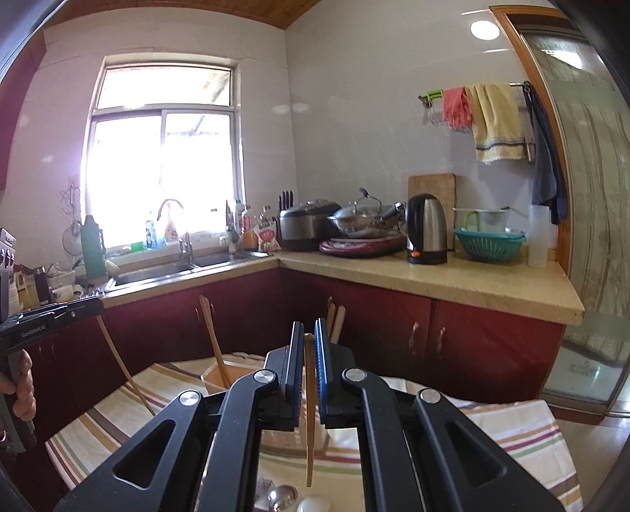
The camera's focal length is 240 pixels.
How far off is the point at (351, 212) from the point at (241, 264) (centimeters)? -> roughly 50.7 centimeters
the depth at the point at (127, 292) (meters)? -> About 0.677 meters from the camera.
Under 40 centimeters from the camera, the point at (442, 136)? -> No.
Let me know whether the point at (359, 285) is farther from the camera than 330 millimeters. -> Yes.
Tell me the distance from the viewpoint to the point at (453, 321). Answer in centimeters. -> Approximately 52.4 centimeters.
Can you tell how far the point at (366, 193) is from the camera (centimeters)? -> The depth is 92.8 centimeters.
